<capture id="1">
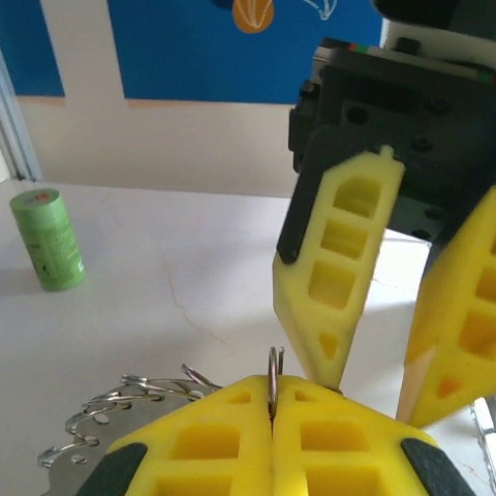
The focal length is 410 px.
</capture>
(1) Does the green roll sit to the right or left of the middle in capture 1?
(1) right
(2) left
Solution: (2) left
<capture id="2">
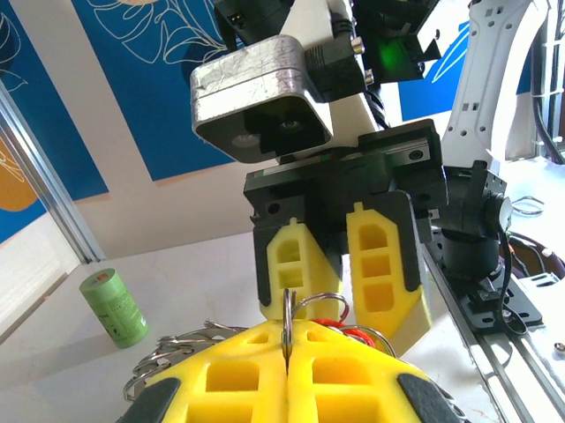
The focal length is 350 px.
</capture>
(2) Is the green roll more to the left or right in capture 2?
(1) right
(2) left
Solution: (2) left
